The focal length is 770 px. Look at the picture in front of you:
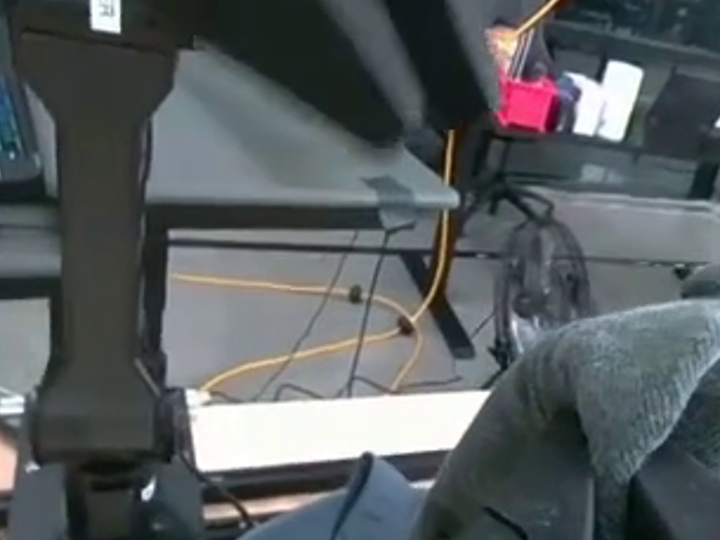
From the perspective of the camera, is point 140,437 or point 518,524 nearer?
point 518,524

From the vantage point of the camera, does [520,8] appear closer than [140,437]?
No

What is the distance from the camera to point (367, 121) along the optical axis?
0.393ft

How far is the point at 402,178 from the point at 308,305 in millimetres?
1695

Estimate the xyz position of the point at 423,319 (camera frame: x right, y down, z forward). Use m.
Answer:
(0.227, 0.172, 2.666)

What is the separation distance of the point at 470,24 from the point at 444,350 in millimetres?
2424

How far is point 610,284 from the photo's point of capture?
315.8 centimetres

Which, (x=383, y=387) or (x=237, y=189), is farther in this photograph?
(x=383, y=387)

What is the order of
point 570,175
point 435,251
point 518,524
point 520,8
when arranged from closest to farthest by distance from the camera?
1. point 518,524
2. point 435,251
3. point 520,8
4. point 570,175

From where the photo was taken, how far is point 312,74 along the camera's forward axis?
120 millimetres

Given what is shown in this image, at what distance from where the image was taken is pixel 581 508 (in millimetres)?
70

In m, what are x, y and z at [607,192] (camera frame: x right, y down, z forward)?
(1.428, -0.458, 4.263)

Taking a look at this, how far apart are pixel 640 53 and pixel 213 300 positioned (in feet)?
8.209

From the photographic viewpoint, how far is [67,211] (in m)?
0.451

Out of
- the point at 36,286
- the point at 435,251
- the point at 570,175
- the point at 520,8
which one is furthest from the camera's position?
the point at 570,175

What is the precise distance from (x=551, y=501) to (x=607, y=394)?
0.021 meters

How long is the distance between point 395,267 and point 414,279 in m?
0.102

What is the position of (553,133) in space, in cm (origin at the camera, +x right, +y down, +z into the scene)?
(57.1, -40.7, 221.5)

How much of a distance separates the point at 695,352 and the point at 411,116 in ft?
0.181

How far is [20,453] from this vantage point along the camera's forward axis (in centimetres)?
65.9

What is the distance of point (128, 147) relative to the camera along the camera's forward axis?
436 millimetres

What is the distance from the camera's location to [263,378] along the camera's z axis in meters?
2.257

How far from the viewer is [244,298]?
8.715 ft
